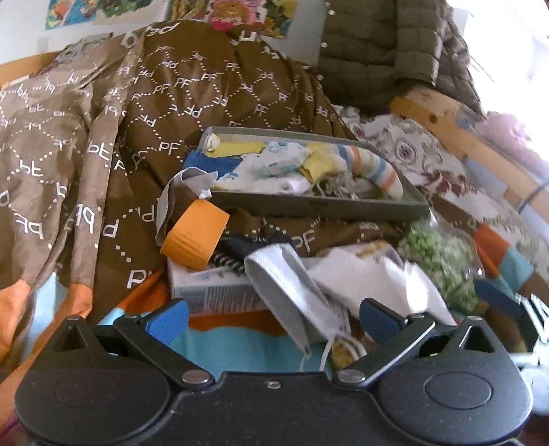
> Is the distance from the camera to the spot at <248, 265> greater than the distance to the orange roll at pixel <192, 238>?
No.
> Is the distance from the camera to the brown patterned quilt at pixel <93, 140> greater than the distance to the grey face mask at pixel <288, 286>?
Yes.
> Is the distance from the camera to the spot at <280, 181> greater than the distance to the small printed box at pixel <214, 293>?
Yes.
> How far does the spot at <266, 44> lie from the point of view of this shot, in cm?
66.3 centimetres.
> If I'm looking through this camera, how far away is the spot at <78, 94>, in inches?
12.6 inches.
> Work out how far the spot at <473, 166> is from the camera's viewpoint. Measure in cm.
50.8 centimetres.
